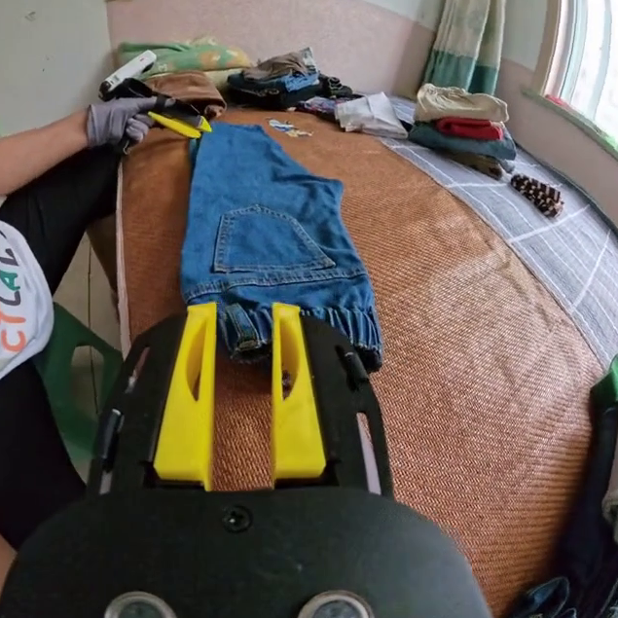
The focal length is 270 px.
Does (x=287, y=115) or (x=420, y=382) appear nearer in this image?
(x=420, y=382)

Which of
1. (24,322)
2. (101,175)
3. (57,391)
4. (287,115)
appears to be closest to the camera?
(24,322)

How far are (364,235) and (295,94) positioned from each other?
1040 mm

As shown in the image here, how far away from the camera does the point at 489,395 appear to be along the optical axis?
0.40 meters

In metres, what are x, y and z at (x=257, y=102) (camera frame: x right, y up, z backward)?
(-0.212, 1.021, -1.117)

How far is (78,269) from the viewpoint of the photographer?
1.28m

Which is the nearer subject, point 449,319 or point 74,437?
point 449,319

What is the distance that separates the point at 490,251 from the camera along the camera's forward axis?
673 mm

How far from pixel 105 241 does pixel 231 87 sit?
3.301 ft

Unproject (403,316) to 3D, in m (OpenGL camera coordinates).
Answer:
(0.165, -0.013, -0.469)

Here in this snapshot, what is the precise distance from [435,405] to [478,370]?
0.410 ft

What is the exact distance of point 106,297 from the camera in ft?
3.96

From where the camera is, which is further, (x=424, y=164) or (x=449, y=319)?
(x=424, y=164)

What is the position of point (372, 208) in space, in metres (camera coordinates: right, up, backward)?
(0.165, 0.250, -0.666)

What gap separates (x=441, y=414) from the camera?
0.37 meters

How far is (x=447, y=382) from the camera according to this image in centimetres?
40.5

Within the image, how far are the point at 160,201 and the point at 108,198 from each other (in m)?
0.38

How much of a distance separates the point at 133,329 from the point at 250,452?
0.838 ft

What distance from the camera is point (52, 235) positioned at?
53.4 cm

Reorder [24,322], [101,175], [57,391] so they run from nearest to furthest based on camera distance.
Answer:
[24,322] < [57,391] < [101,175]

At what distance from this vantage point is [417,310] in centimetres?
48.5

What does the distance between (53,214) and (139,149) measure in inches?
14.53

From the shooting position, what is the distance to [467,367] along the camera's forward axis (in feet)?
1.41
